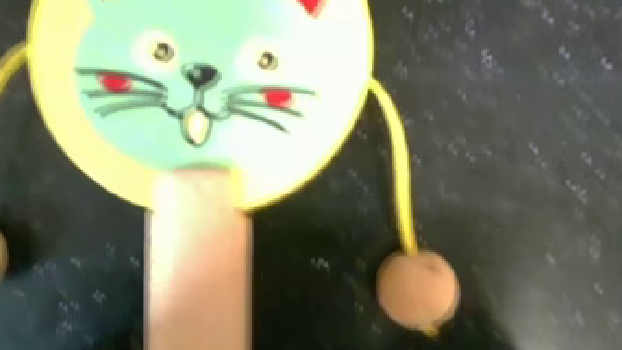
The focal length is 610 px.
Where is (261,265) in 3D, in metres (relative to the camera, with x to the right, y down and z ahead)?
(-0.008, 0.015, 0.099)

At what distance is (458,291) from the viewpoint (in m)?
0.100

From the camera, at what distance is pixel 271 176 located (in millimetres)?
87

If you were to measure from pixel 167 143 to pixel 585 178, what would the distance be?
68 mm

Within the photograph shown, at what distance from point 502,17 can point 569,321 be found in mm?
52

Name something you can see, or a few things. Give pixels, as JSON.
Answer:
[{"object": "rattle drum", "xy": [202, 41]}]

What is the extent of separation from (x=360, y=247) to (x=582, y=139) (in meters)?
0.041

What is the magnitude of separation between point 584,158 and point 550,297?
0.078ft

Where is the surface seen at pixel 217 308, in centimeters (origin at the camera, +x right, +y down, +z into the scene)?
(-1.3, 1.9, 8.5)

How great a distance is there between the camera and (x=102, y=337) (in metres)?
0.098

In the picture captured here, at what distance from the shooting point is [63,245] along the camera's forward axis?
0.098 meters

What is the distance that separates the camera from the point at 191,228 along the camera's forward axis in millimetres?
84

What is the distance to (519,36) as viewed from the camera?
10.3cm

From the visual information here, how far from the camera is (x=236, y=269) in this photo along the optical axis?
0.285ft

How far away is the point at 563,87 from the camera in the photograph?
0.338 ft
